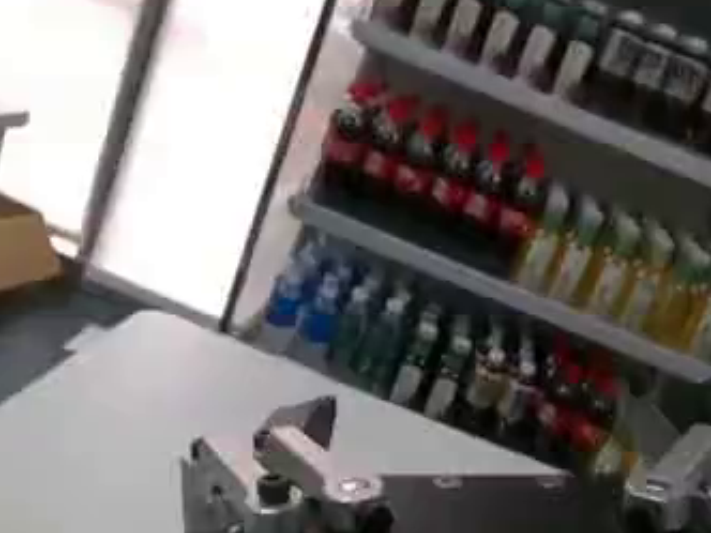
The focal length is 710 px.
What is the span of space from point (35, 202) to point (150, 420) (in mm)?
1949

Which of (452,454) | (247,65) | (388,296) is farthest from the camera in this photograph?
(247,65)

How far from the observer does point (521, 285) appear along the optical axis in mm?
1348

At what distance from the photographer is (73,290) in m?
2.27

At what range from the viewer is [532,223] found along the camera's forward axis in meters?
1.33

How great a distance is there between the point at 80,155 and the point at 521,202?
55.76 inches

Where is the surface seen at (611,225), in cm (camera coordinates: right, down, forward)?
(50.2, -7.9, 133.3)

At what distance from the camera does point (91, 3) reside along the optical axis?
205.9cm

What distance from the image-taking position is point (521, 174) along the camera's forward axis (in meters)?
1.33

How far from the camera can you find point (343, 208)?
4.522 ft

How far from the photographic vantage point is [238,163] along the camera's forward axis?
206.6 centimetres

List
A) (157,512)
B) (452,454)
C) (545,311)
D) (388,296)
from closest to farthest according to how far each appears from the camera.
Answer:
(157,512) < (452,454) < (545,311) < (388,296)

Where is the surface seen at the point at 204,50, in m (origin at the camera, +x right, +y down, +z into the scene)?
(-0.413, -0.605, 2.011)

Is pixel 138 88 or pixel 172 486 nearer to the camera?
pixel 172 486

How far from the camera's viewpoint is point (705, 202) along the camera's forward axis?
156.9 centimetres

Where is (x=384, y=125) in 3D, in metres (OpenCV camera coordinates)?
(0.059, -0.272, 1.353)

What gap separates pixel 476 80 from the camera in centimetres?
128.8

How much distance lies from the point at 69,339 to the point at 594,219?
4.737 feet

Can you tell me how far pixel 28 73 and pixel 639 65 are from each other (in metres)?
1.73

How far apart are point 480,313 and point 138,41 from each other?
1.21 m

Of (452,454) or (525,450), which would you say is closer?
(452,454)

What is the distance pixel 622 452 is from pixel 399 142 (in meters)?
0.76

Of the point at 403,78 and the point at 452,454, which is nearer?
the point at 452,454
